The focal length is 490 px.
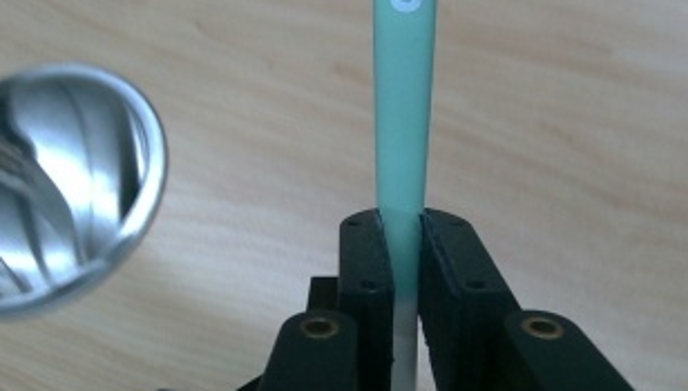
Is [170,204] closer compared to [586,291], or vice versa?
[586,291]

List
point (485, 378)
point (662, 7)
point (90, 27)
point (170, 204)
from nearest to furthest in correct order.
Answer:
1. point (485, 378)
2. point (170, 204)
3. point (662, 7)
4. point (90, 27)

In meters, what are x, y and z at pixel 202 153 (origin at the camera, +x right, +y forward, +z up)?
(-0.075, 0.262, 0.022)

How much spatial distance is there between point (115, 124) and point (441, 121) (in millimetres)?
176

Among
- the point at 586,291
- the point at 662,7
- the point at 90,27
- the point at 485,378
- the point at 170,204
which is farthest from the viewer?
the point at 90,27

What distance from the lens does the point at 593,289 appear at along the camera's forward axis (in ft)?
0.709

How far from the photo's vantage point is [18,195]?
10.07 inches

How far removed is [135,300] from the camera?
232 millimetres

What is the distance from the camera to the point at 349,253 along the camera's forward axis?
8.7 centimetres

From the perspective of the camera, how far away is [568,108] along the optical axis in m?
0.253

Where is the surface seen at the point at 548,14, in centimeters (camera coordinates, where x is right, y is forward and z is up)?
(11.7, 27.8, 10.3)

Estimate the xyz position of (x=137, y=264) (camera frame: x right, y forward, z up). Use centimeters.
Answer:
(-10.1, 23.9, -3.4)

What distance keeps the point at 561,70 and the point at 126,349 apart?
26.2cm

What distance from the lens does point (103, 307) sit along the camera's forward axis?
0.762 feet

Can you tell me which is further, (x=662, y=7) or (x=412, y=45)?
(x=662, y=7)

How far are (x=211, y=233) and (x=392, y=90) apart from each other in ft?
0.574

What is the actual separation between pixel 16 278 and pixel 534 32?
301 millimetres

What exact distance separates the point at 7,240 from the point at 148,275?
0.077 metres

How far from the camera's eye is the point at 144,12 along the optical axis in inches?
12.07

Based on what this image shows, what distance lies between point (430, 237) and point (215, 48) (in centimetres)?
23.6

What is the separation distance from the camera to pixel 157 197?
0.825 ft

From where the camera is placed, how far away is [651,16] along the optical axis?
271mm

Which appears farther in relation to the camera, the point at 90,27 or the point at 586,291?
the point at 90,27
